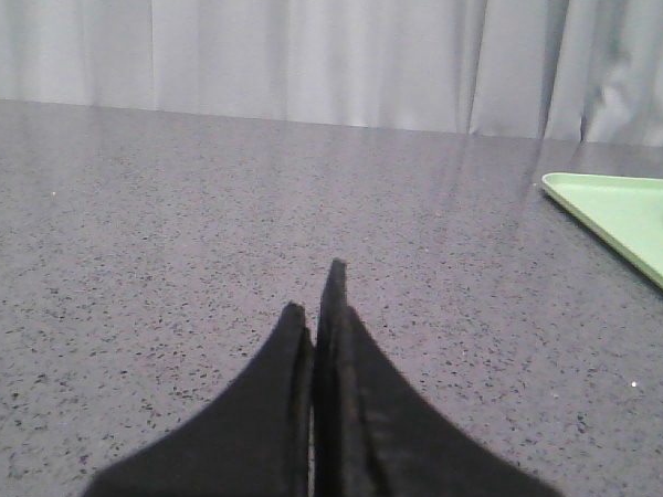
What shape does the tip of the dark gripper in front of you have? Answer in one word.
Pointed
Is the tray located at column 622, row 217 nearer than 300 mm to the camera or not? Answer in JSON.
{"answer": false}
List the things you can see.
I can see a speckled grey surface, part of a flat green object, a pale curtain-like backdrop and my dark gripper.
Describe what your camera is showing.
My dark gripper points out over a mostly empty speckled tabletop, with a light green flat item at the right edge and a pale, pleated backdrop behind.
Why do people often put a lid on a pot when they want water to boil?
A lid traps heat and steam, so the water boils sooner.
